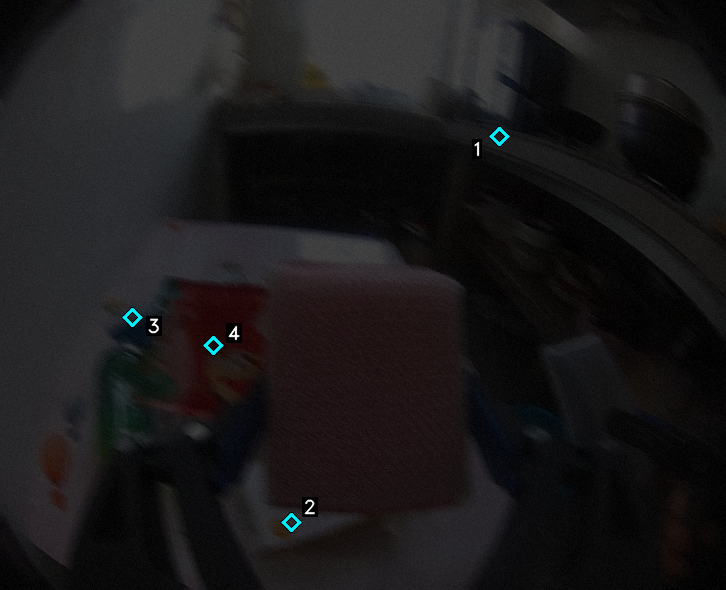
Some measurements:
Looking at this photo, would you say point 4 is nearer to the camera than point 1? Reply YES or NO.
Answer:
YES
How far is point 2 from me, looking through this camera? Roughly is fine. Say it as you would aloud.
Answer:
fourteen centimetres
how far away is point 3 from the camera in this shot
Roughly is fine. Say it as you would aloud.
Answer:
twenty-four centimetres
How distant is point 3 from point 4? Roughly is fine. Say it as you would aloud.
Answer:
fourteen centimetres
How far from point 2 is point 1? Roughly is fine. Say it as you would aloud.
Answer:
eighty-four centimetres
